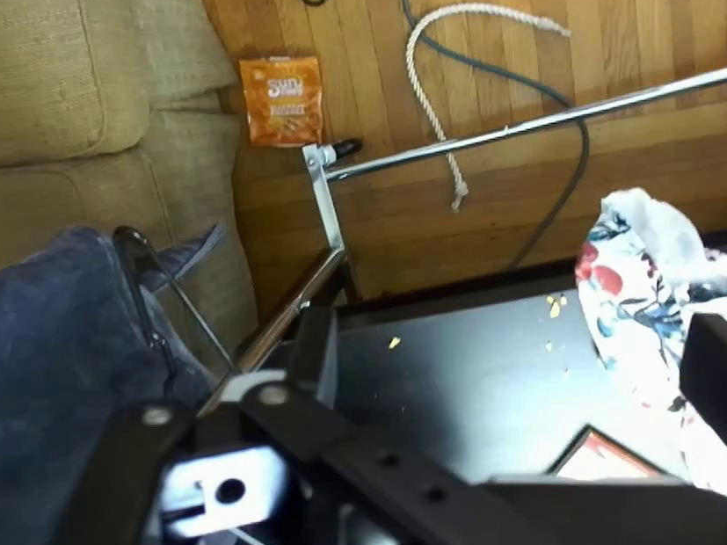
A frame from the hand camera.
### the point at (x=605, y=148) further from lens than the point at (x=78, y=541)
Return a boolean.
True

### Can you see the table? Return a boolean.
True

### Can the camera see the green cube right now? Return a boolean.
False

